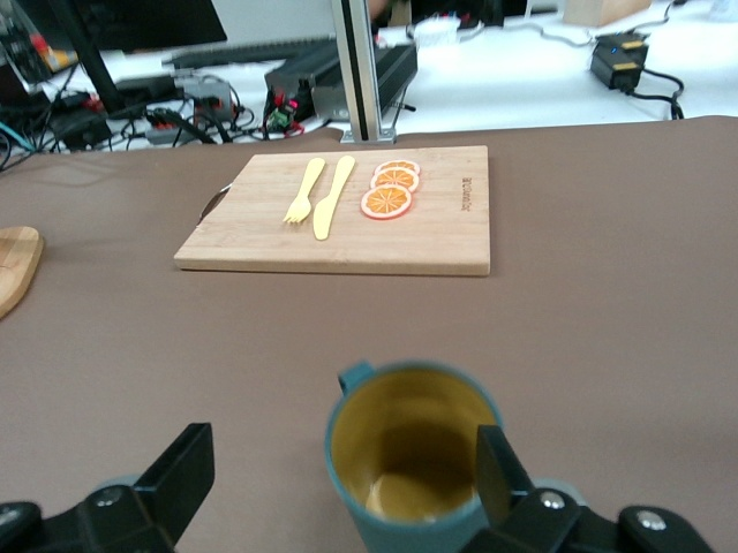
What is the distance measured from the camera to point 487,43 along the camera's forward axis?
1.01 metres

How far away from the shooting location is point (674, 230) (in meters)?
0.43

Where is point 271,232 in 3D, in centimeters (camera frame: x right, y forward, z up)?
(-11.0, 48.8, 5.4)

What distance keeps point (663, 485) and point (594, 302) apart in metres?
0.15

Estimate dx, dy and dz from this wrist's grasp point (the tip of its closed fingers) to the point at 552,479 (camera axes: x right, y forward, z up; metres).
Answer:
(0.120, 0.105, -0.058)

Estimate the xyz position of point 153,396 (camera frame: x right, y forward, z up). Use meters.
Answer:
(-0.177, 0.360, -0.093)

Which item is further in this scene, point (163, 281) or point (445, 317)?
point (163, 281)

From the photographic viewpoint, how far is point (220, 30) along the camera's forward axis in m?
0.86

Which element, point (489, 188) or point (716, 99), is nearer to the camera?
point (489, 188)

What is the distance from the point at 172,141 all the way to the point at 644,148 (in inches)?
29.17

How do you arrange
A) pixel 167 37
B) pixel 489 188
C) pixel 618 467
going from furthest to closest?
pixel 167 37
pixel 489 188
pixel 618 467

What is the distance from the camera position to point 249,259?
1.502ft

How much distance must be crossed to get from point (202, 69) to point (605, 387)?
121.5 centimetres

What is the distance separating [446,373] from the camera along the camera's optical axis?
9.07 inches

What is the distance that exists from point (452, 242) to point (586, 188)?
0.19 meters

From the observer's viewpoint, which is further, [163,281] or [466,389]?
[163,281]

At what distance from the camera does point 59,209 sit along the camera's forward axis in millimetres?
640

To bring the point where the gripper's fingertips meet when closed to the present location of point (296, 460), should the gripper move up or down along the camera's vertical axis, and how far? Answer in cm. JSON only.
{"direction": "down", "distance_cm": 5.9}

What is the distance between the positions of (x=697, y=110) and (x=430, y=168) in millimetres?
405

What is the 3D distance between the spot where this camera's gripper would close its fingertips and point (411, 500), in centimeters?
12.6

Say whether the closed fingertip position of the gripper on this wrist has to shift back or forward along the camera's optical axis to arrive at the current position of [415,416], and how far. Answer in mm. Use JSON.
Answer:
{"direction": "forward", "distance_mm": 94}

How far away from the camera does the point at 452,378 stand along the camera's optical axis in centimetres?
23.1

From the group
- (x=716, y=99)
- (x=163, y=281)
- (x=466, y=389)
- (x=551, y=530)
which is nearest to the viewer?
(x=551, y=530)

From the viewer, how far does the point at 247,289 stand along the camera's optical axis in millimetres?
446

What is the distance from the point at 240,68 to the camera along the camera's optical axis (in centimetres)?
112.0

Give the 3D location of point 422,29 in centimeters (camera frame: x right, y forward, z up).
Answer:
(11.8, 104.6, 59.4)

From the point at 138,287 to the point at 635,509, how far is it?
486mm
